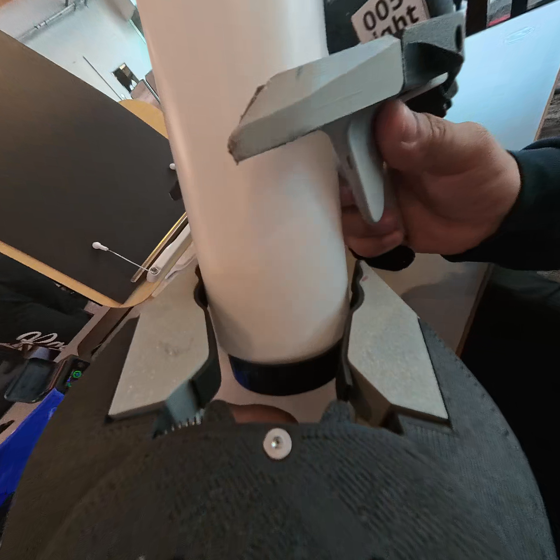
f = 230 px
the point at (126, 359) z-depth = 7.2 cm.
lens-to-point at (31, 136) distance = 35.7 cm.
camera range to the point at (31, 529) = 4.2 cm.
depth to the point at (181, 376) = 6.7 cm.
3D distance between the point at (181, 376) and the point at (31, 529) = 3.4 cm.
the point at (378, 316)/the point at (61, 259) farther from lens = The point at (61, 259).
